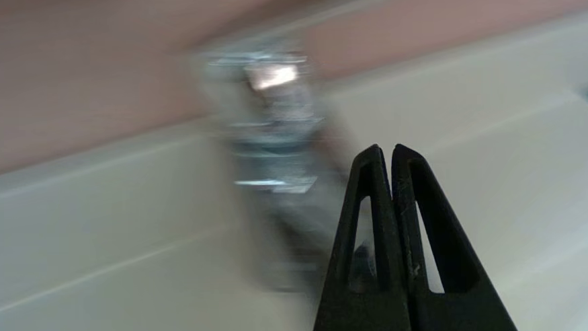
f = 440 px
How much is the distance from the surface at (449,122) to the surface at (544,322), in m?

0.165 m

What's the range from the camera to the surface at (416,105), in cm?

31.3 cm

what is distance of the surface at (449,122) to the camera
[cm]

33.2 cm

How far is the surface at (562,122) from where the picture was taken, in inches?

13.5 in

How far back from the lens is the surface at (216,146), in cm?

28.2 cm

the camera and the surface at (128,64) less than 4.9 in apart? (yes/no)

no

